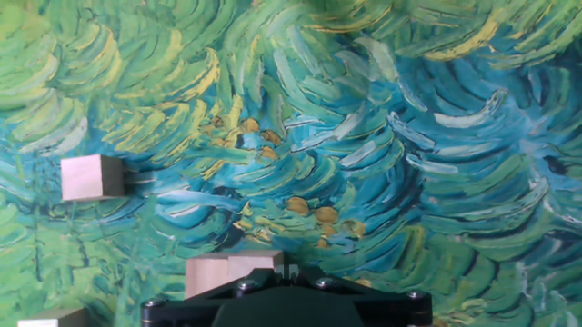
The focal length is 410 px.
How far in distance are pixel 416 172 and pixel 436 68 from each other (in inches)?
2.88

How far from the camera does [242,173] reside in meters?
0.297

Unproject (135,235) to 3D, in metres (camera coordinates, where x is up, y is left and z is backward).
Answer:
(-0.056, 0.117, -0.305)

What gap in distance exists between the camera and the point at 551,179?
0.269 meters

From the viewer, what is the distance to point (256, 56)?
30.3 cm

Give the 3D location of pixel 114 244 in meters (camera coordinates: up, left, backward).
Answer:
(-0.063, 0.133, -0.306)

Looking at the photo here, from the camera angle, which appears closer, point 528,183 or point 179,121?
point 528,183

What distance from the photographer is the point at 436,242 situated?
10.83 inches

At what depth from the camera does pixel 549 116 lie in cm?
27.3

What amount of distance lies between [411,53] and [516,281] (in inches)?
6.55

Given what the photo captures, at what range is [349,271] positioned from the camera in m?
0.280

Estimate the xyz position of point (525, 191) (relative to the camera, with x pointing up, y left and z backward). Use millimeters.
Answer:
(-21, -152, -271)

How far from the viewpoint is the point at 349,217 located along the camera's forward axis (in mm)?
284

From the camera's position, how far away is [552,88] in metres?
0.274

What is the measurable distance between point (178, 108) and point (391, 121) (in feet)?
0.514

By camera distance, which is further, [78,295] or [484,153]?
[78,295]

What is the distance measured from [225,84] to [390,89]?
0.392 ft

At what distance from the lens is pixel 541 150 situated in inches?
10.68

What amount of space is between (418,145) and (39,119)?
0.947 feet

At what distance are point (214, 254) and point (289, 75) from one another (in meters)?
0.138
